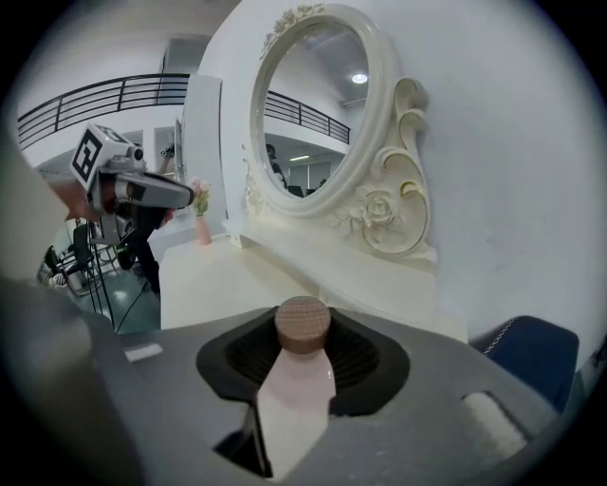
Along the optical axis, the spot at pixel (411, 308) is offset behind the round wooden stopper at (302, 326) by 0.073 m.
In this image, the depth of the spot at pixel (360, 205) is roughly 0.269 m.
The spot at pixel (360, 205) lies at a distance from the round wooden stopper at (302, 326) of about 0.253 m.
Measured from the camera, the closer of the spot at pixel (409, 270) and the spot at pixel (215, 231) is the spot at pixel (409, 270).
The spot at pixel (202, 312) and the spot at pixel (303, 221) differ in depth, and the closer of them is the spot at pixel (202, 312).
